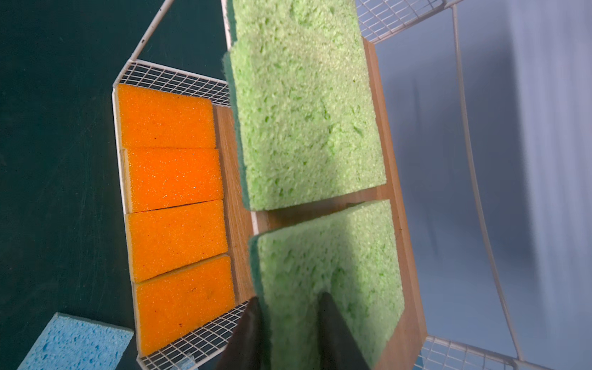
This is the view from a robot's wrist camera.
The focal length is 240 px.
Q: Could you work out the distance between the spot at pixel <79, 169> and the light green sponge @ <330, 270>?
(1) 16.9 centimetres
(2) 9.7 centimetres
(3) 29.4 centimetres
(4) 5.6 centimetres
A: 3
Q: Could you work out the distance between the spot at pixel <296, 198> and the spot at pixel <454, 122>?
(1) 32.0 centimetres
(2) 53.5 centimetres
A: 1
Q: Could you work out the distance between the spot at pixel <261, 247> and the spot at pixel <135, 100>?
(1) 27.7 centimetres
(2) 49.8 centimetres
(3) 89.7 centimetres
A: 1
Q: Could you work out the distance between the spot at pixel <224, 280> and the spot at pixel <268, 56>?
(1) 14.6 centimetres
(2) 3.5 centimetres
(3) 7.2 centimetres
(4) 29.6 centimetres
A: 4
